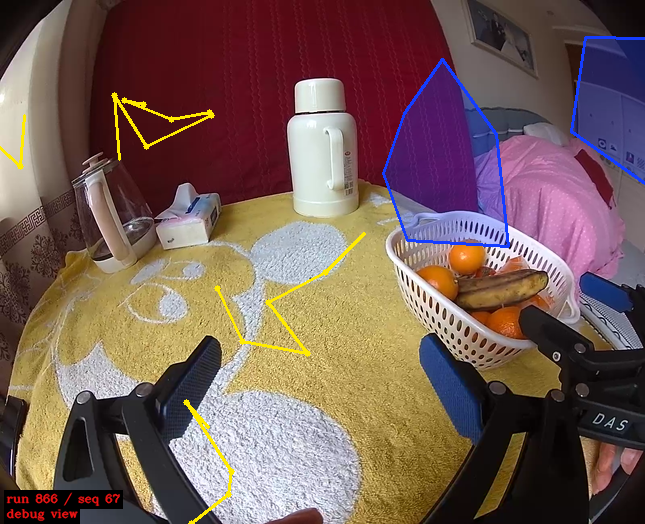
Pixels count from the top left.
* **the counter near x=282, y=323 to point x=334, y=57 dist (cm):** 106.0
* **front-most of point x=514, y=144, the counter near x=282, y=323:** counter near x=282, y=323
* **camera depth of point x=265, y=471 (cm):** 11.7
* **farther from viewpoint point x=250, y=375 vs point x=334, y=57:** point x=334, y=57
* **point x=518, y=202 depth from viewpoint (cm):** 86.3
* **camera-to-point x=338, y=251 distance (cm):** 32.9
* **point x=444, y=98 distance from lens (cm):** 87.6
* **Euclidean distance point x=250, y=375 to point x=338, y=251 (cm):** 20.0
